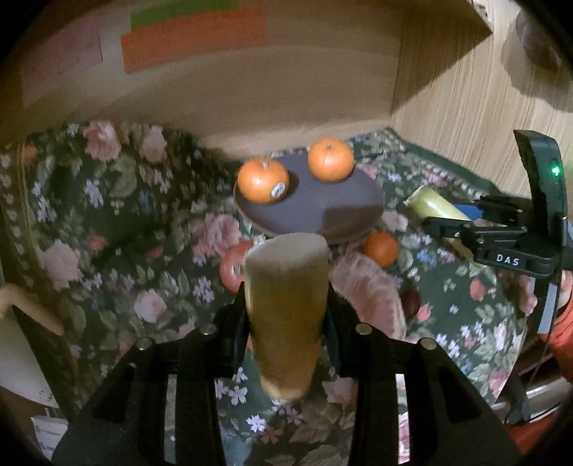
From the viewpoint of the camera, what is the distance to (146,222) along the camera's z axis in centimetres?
21.4

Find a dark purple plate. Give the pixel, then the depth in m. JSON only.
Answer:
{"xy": [315, 212], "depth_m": 0.268}

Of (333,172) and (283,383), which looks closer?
(283,383)

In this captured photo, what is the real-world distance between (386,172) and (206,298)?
0.340 meters

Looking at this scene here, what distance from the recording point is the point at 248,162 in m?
0.256

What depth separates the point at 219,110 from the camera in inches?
11.14

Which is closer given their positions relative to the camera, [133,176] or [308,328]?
[308,328]

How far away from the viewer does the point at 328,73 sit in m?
0.313

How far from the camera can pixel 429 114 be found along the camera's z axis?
1.125ft

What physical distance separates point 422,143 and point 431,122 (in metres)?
0.056

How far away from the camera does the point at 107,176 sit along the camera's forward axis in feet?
0.529

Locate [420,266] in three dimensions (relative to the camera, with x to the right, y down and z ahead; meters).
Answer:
(0.150, 0.040, 0.210)

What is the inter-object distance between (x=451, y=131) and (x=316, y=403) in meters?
0.488

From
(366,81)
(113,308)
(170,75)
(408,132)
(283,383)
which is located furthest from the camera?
(408,132)

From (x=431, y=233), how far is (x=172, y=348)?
219 mm

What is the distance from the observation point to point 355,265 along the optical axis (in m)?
0.197

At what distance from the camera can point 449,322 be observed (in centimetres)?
15.9

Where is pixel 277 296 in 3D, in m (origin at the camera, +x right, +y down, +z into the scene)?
(-0.003, 0.024, 0.078)

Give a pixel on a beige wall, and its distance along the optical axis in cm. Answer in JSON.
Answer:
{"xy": [287, 90], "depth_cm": 30.8}
